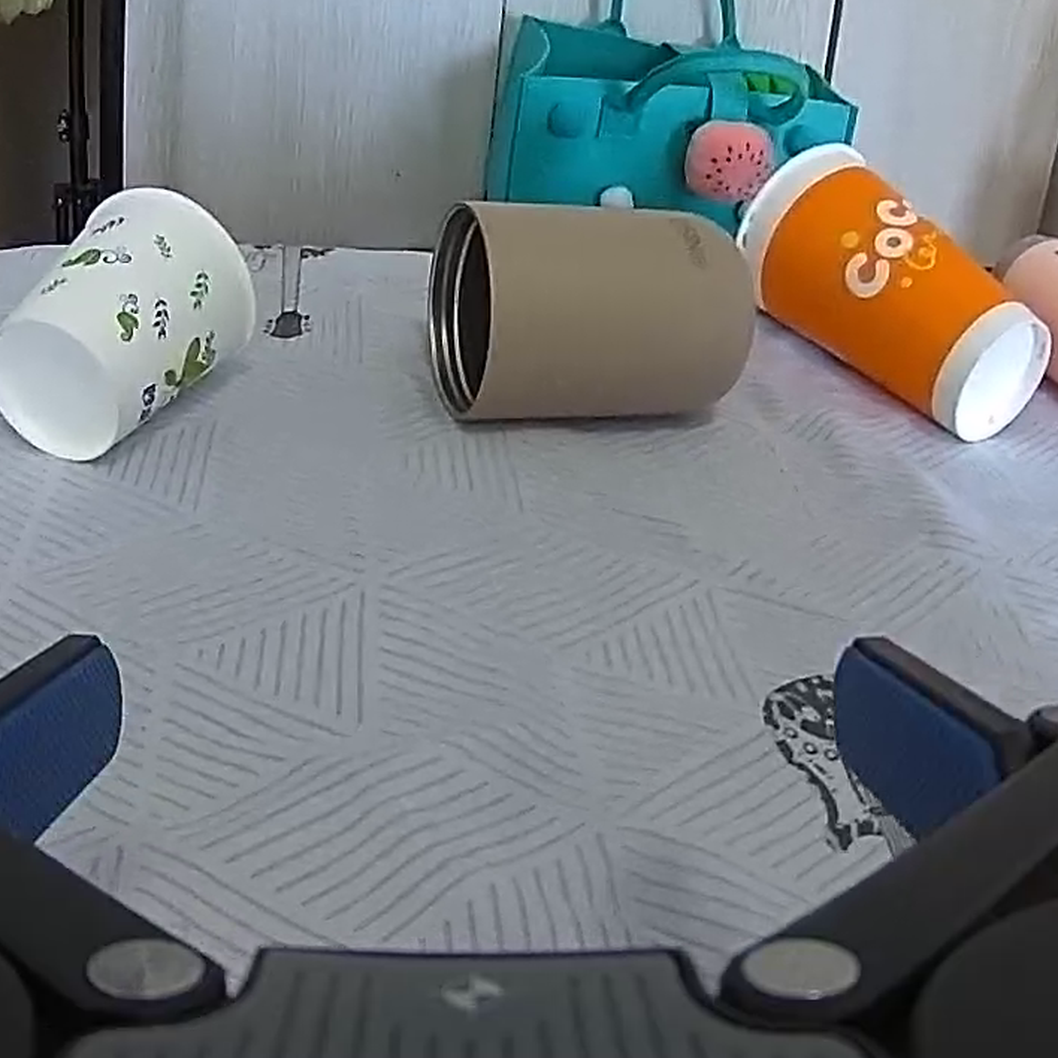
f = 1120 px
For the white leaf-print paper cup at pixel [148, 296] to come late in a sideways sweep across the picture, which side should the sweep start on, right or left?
Right.

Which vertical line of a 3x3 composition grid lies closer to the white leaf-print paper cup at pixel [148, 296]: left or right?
Left.

